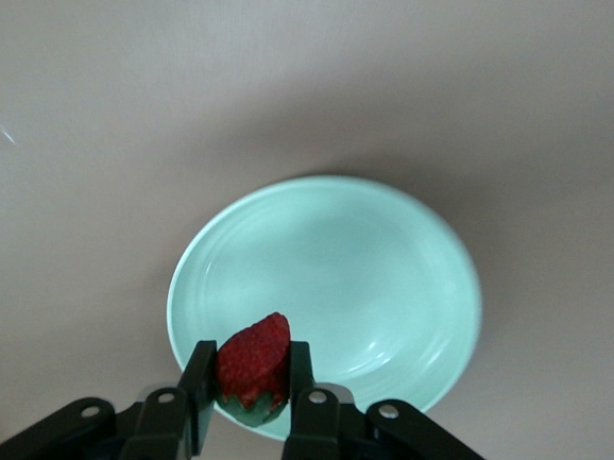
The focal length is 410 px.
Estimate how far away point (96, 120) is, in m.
0.252
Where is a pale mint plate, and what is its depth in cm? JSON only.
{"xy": [372, 278], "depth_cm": 27.4}
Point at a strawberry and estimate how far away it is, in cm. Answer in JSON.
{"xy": [251, 364], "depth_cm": 14.0}
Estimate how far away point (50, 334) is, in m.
0.305
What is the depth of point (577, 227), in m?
0.261
